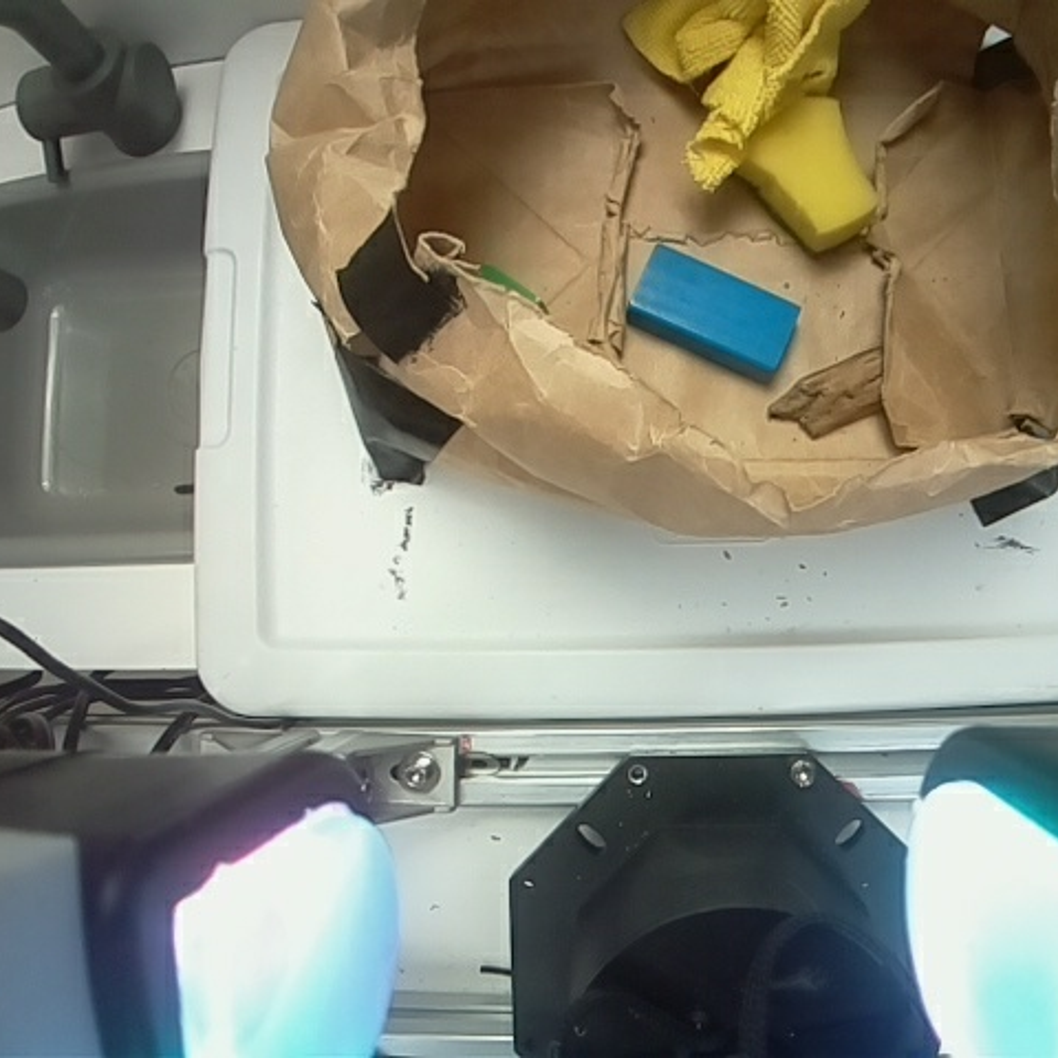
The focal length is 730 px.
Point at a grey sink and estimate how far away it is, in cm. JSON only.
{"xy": [65, 375], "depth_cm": 38.8}
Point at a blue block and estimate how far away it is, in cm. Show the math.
Location: (715, 309)
Endpoints: (640, 280), (788, 348)
Apparent size = √((788 - 640)² + (348 - 280)²) = 163 px
True size ≈ 6.1 cm
Distance = focal length × true size / apparent size = 730 × 6.1 / 163 = 27.3 cm
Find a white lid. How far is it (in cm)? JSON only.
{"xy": [704, 607], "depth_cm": 28.0}
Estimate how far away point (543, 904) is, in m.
0.26
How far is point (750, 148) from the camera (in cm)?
26.1
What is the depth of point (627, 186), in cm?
28.4
